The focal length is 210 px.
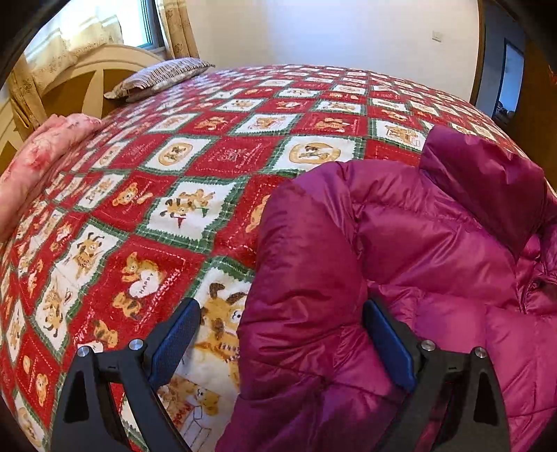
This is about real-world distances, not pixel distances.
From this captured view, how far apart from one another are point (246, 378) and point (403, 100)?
59.0cm

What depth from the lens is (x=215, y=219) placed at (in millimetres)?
165

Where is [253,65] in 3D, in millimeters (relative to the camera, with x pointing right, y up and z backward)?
(-243, 1570, -1450)

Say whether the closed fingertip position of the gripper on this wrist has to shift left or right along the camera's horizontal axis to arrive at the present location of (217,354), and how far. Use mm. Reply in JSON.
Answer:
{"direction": "left", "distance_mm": 34}

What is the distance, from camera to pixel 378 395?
65mm

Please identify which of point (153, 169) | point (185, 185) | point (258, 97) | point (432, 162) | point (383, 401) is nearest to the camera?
point (383, 401)

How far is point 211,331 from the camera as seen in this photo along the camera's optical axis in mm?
108

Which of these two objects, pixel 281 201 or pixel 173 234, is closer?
pixel 281 201

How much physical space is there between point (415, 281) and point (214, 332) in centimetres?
11.4

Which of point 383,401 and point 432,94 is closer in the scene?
point 383,401

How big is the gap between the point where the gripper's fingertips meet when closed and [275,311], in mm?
45

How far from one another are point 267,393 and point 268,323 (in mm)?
33

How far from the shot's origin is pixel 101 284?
13.3 centimetres

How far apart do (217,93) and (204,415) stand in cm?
62.0

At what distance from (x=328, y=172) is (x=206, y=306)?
0.365 feet

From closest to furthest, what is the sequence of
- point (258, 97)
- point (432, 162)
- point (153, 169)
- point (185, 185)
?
point (432, 162) → point (185, 185) → point (153, 169) → point (258, 97)

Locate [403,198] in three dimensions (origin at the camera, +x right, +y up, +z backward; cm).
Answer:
(7.7, 2.6, -11.7)

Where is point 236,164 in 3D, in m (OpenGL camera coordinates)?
(-0.046, 0.079, -0.213)

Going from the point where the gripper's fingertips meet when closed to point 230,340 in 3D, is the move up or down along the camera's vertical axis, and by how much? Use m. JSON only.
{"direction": "down", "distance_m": 0.020}

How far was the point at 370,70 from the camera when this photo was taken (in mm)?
1246

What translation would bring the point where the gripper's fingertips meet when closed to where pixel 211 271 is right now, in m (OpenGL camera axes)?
(-0.044, 0.014, -0.001)

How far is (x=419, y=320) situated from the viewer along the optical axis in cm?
8.7

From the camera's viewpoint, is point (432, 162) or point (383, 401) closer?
point (383, 401)

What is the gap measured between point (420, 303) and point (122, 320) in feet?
0.62

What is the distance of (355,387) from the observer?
2.84 inches

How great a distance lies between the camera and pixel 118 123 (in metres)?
0.48

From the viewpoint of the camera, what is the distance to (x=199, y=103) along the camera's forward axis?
0.40 meters
